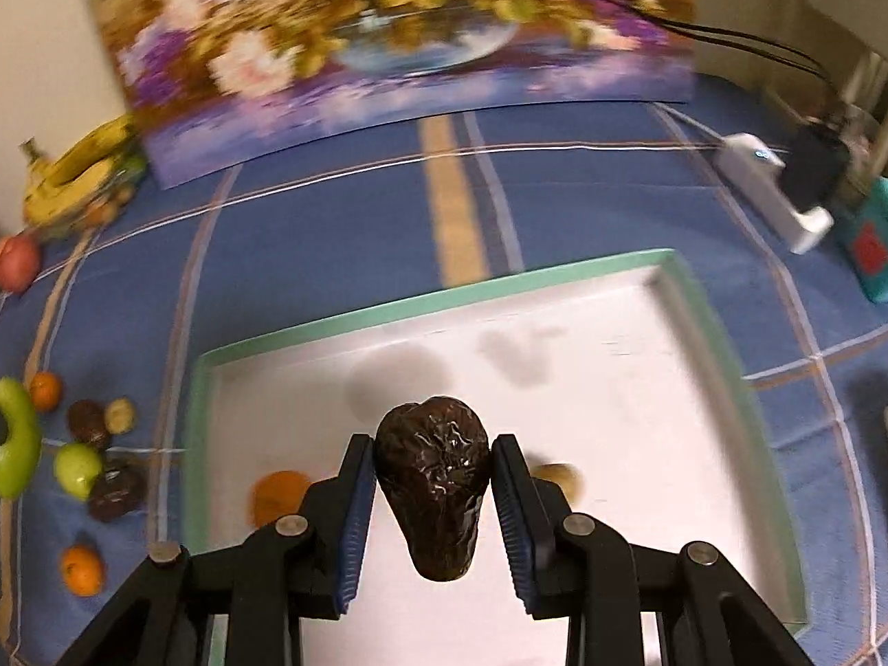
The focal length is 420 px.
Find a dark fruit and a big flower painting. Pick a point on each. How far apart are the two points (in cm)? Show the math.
Dark fruit: at (432, 462), depth ≈ 10.1 cm
Big flower painting: at (268, 7), depth ≈ 26.4 cm
Gap in the image plane ≈ 34.9 cm
Depth gap = 26.4 - 10.1 = 16.3 cm
Total distance = sqrt(gap in the image plane^2 + depth gap^2) = sqrt(34.9^2 + 16.3^2) = 38.5 cm
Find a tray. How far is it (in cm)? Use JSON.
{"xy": [608, 363], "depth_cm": 21.8}
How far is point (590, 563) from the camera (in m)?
0.064
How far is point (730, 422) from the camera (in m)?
0.181
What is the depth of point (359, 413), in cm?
22.4
